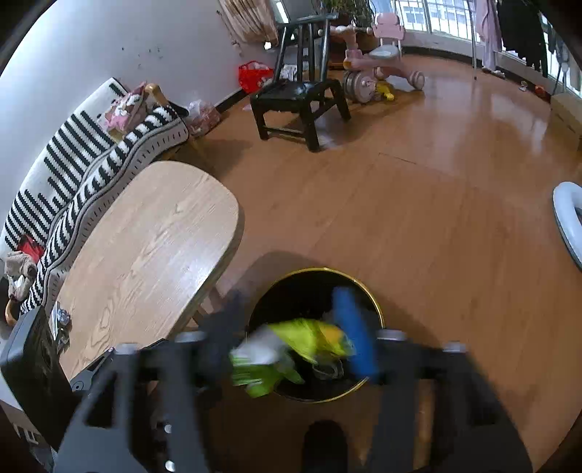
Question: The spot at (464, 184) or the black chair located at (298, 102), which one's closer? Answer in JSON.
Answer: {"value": "spot at (464, 184)"}

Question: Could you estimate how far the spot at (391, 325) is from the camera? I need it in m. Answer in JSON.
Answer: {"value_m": 0.521}

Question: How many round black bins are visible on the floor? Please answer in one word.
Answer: One

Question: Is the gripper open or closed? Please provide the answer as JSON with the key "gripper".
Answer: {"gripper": "open"}

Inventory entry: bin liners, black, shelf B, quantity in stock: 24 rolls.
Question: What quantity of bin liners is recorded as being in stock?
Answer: 24 rolls

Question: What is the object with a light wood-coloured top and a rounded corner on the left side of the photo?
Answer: It is a table.

